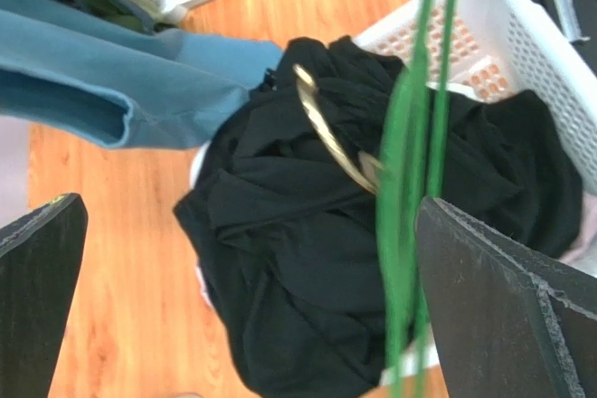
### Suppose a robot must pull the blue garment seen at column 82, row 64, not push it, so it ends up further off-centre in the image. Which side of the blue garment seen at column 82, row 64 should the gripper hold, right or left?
left

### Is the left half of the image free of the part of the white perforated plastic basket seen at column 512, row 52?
yes

